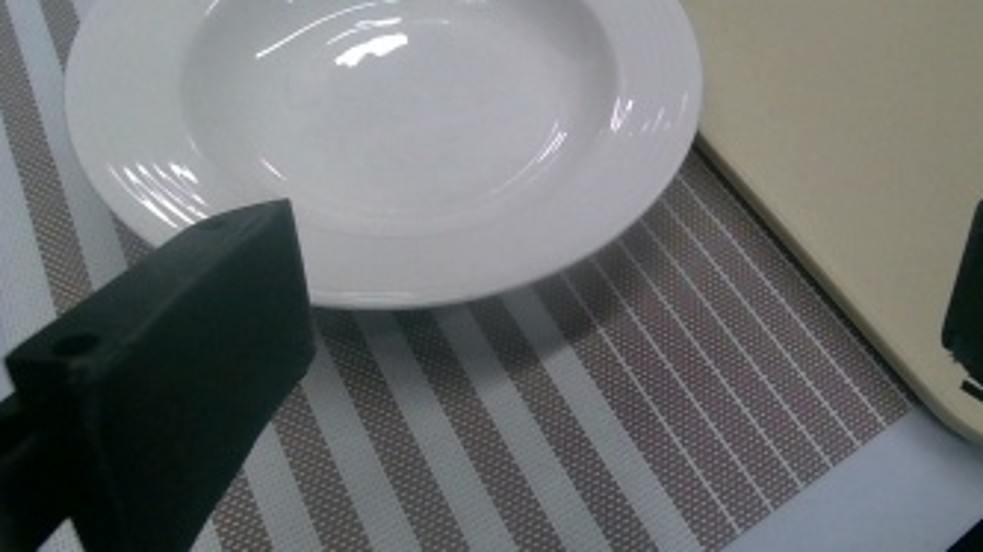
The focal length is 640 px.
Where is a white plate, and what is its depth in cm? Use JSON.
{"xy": [429, 81], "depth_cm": 25.5}
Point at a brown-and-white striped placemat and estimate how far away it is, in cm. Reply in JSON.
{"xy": [529, 447], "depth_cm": 19.0}
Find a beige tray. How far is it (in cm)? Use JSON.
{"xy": [954, 66], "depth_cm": 29.1}
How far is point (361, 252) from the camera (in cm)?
18.5
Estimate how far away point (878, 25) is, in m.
0.301
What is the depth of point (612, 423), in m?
0.197
